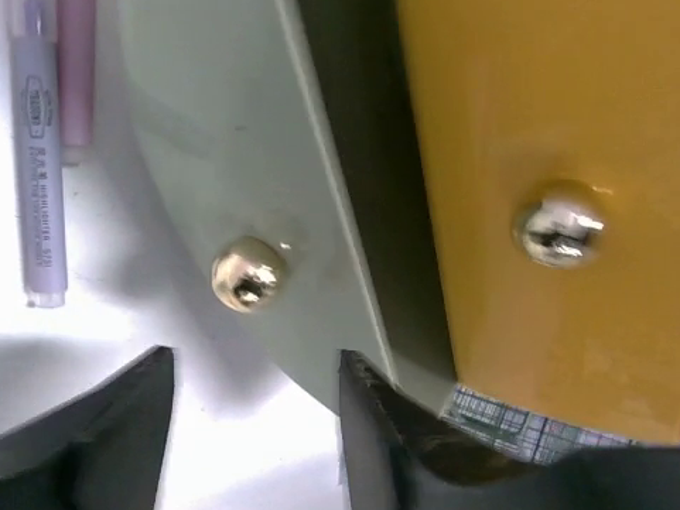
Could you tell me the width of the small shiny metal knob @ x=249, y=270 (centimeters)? 2 cm or so.
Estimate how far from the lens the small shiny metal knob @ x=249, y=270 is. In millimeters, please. Maybe 168 mm.
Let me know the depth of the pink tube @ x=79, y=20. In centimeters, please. Around 17 cm.
